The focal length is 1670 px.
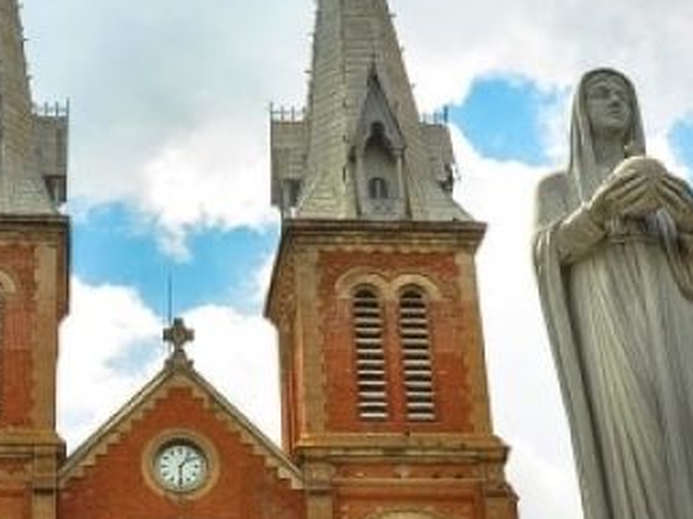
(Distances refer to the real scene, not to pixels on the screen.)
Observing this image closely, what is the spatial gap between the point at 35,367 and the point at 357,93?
10394mm

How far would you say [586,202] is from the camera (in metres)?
10.3

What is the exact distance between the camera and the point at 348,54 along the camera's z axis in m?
39.9

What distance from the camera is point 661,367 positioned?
973cm

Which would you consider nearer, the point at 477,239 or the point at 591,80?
the point at 591,80

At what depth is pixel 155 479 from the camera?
107 feet

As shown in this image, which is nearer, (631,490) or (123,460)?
(631,490)

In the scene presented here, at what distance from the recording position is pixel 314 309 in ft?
115

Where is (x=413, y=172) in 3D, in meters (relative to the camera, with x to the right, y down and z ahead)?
(1.45, -1.92, 37.90)

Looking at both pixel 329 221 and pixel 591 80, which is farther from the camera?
pixel 329 221

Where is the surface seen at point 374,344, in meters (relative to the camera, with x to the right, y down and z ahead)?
(0.57, 1.77, 35.04)

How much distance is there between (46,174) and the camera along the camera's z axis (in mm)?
37885

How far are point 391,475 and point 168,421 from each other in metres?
4.56

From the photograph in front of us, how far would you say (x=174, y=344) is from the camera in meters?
34.7

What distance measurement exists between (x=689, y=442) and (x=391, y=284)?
26.2 meters

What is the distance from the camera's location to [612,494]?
9662 millimetres

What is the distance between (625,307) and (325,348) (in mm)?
24811

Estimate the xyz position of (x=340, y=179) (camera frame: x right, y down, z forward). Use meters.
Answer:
(-0.17, -1.78, 37.65)

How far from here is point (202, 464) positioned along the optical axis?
3303 centimetres

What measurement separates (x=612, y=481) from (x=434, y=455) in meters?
24.0

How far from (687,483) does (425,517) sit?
2368cm
